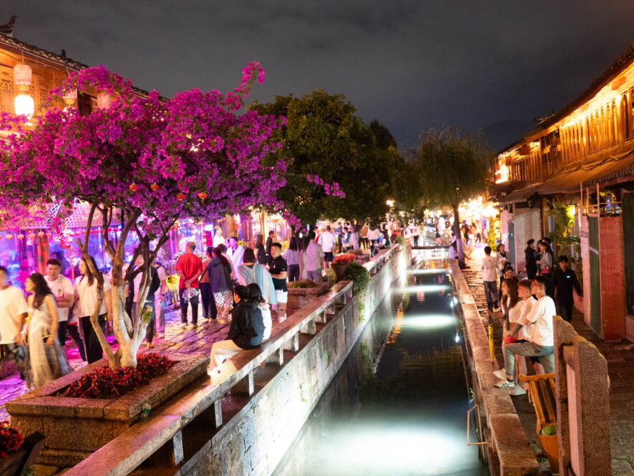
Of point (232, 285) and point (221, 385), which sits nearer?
point (221, 385)

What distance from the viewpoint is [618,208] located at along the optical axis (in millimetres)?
11342

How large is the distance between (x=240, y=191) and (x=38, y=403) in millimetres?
2901

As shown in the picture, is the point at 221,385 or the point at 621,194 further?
the point at 621,194

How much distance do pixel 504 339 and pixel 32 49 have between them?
42.0 ft

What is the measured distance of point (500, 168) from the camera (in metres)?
31.7

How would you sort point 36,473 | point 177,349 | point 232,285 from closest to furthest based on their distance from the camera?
point 36,473 < point 177,349 < point 232,285

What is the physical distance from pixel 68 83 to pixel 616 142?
543 inches

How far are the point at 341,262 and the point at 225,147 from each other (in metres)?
12.6

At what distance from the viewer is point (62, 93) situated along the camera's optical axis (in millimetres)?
5935

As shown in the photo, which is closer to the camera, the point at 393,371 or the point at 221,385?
the point at 221,385

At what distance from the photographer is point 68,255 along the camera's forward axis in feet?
53.0

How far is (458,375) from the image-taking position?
562 inches

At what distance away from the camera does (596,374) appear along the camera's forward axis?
414cm

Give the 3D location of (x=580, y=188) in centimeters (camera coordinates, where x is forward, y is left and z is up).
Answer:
(1233, -593, 112)

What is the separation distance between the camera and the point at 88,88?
6.26 metres

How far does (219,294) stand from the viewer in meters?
13.2

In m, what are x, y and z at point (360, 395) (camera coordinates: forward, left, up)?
(13.47, -1.06, -3.75)

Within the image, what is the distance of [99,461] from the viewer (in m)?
4.50

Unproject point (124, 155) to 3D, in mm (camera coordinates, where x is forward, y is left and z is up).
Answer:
(5839, 1957, 838)

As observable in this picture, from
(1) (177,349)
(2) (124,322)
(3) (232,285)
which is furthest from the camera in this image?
(3) (232,285)

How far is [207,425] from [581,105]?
15074 mm

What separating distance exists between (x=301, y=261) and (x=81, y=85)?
520 inches
